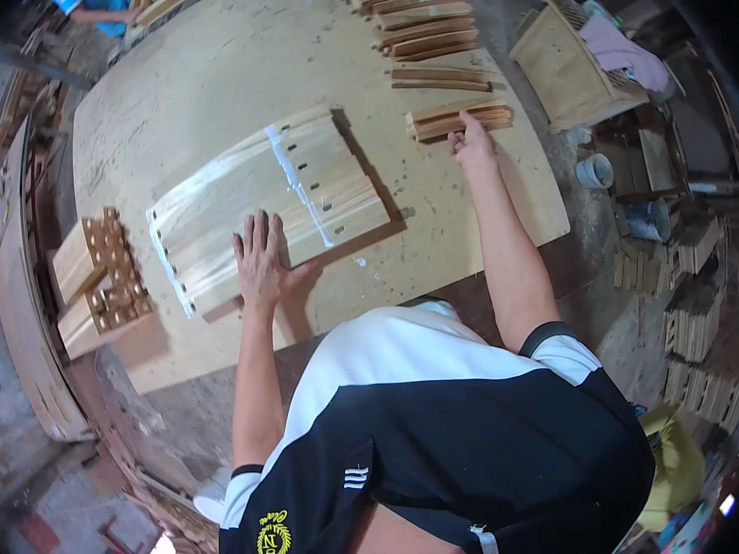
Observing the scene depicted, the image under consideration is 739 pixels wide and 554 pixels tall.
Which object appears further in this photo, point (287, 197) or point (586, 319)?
point (586, 319)

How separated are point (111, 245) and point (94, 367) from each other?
187.3cm

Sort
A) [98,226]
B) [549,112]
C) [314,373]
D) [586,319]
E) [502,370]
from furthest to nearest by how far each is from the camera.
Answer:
[586,319], [549,112], [98,226], [314,373], [502,370]

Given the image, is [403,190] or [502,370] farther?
[403,190]

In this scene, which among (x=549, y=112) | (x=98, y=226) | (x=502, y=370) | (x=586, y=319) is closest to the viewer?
(x=502, y=370)

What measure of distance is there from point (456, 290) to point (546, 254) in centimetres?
63.5

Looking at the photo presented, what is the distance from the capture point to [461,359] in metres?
0.262

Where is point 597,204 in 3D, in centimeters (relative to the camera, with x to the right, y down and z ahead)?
(145.0, -47.3, 132.6)

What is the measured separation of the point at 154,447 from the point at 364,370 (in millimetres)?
2327

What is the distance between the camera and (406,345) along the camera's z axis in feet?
1.003

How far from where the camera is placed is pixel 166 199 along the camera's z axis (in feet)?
1.560

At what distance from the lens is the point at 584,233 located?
136.9cm

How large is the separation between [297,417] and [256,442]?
123 mm

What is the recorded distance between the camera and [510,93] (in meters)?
0.492

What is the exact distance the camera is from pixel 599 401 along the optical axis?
16.0 centimetres

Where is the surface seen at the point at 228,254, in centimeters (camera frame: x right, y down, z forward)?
(-26.5, -4.5, 48.9)

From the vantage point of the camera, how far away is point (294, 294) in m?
0.521

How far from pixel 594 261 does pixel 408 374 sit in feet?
5.869

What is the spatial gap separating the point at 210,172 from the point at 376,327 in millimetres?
433

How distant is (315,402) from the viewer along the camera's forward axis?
0.297 metres

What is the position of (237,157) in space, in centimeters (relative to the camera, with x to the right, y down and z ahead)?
(-24.8, -23.4, 47.0)

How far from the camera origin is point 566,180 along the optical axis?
51.86 inches

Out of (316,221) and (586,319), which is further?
(586,319)
